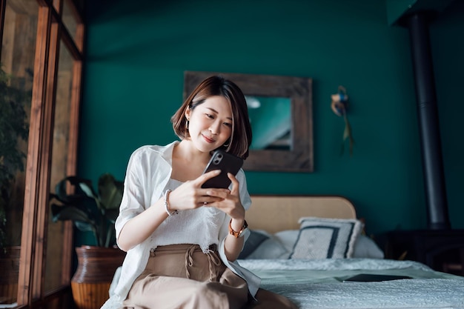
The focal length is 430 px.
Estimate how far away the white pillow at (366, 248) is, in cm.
321.1
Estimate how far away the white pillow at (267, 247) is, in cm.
313.3
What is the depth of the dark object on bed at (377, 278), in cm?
205.9
